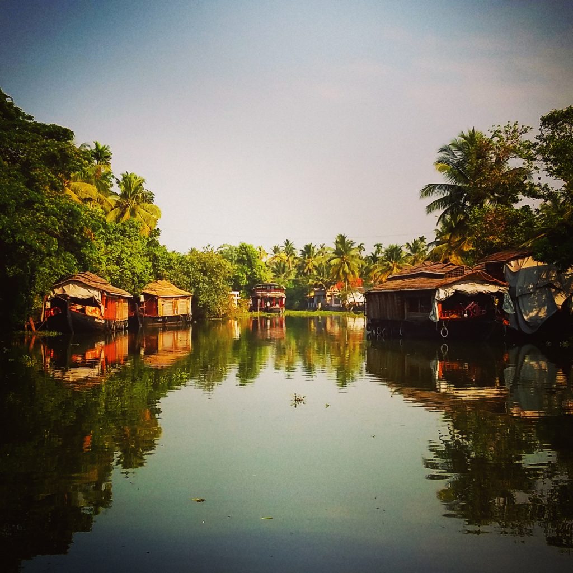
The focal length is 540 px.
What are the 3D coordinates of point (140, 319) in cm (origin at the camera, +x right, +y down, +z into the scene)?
(-1115, 255, 4156)

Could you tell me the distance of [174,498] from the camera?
20.3ft

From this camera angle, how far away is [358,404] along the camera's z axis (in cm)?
1160

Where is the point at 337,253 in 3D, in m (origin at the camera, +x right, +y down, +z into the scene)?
(6.87, -4.47, 72.88)

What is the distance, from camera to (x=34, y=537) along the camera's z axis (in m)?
5.13

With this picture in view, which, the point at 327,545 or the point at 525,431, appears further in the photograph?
the point at 525,431

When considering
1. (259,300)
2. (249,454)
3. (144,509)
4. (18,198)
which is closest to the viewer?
(144,509)

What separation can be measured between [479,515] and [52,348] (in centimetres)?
2049

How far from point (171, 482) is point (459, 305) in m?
26.0

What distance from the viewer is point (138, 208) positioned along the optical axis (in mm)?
47969

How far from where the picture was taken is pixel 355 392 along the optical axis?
1307cm

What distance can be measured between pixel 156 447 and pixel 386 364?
11426 millimetres

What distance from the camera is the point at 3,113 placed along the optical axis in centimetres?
2461

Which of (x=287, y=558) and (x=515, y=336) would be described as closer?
(x=287, y=558)

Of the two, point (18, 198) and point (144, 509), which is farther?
point (18, 198)

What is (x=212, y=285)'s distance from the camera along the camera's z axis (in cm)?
5359

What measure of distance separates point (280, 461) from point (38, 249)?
60.8ft

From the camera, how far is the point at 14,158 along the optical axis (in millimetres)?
24906

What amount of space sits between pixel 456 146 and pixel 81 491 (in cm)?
3158

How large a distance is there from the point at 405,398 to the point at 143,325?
33727 millimetres

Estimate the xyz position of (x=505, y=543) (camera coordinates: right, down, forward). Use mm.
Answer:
(2003, 2357, 4980)

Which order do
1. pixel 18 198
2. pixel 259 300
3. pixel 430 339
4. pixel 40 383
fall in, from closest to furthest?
1. pixel 40 383
2. pixel 18 198
3. pixel 430 339
4. pixel 259 300

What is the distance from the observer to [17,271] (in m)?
24.0
